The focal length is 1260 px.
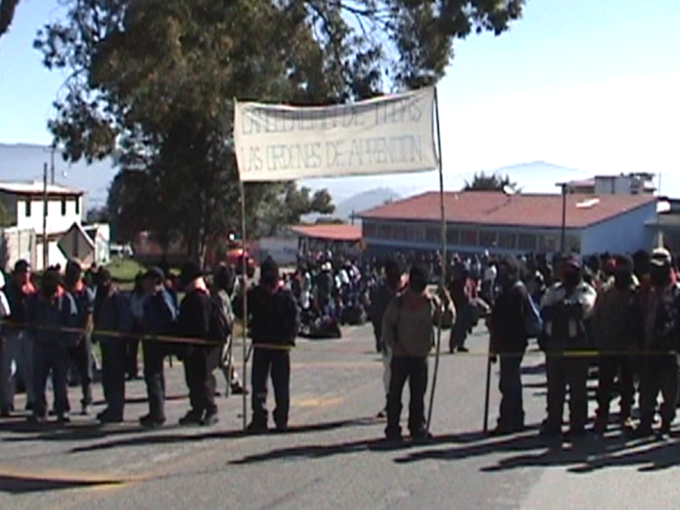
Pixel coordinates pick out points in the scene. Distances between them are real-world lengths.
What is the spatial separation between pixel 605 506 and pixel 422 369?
3.69 m

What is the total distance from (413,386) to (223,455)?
7.24 feet

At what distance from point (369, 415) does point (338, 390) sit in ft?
9.75

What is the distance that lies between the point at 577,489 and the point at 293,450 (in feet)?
10.4

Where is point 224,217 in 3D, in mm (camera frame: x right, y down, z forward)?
(-4496, -1465, 48909)

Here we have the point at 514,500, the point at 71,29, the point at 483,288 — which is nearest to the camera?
the point at 514,500

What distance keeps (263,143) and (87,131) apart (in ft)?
39.1

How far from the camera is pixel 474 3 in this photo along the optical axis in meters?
24.9

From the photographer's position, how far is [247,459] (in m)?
12.1

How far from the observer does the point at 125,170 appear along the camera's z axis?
51.2 metres

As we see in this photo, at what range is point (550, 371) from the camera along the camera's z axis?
13.5 metres

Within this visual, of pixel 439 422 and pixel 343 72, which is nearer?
pixel 439 422

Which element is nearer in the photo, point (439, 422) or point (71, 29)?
point (439, 422)

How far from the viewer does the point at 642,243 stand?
2614 inches

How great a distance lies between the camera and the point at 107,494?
10.7 m

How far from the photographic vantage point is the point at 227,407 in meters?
15.9

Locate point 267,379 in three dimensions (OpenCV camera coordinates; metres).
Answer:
(-0.80, 1.38, 13.92)

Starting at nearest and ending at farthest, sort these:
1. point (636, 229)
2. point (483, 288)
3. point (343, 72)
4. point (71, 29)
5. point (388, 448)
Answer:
point (388, 448)
point (71, 29)
point (343, 72)
point (483, 288)
point (636, 229)

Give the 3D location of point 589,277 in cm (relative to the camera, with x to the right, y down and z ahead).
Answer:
(322, 29, 1626)

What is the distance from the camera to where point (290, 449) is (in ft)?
41.3

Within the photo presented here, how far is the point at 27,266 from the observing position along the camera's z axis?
16.0m

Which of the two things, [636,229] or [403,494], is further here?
[636,229]

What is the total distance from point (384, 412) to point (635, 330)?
324 cm
